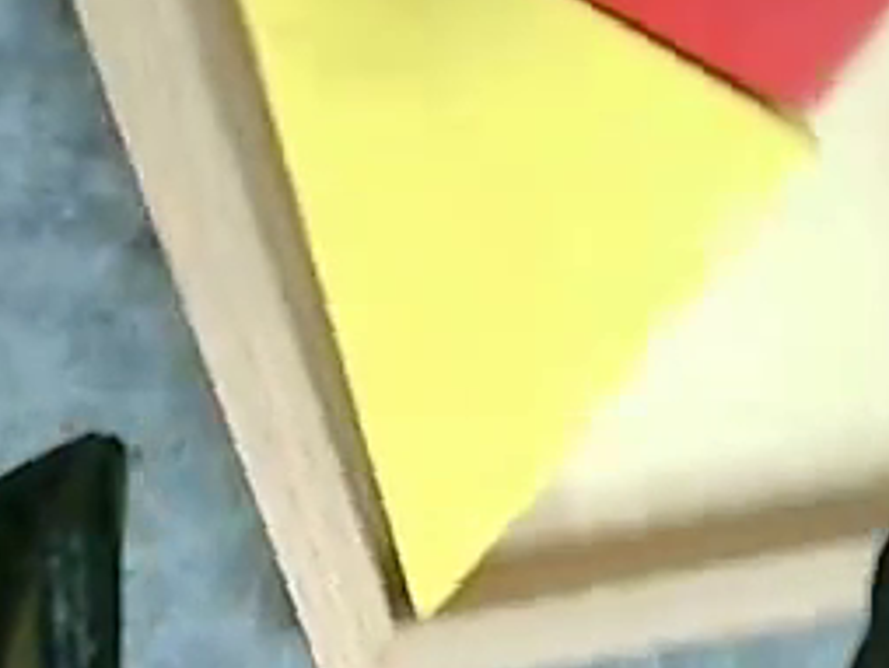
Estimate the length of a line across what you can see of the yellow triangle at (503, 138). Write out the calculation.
Actual span ~ 4.1 cm
Edge pixels: (295, 198), (716, 78)
Span in pixels = sqrt((716 - 295)**2 + (198 - 78)**2) = 438 px
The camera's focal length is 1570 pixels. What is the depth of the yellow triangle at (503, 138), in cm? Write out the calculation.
Distance = focal length * actual span / span in pixels = 1570 * 4.1 / 438 = 14.7 cm
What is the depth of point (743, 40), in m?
0.14
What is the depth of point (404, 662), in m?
0.18
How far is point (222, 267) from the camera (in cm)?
15.9
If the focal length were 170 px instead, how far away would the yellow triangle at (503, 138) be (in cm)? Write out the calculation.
Distance = focal length * actual span / span in pixels = 170 * 4.1 / 438 = 1.6 cm
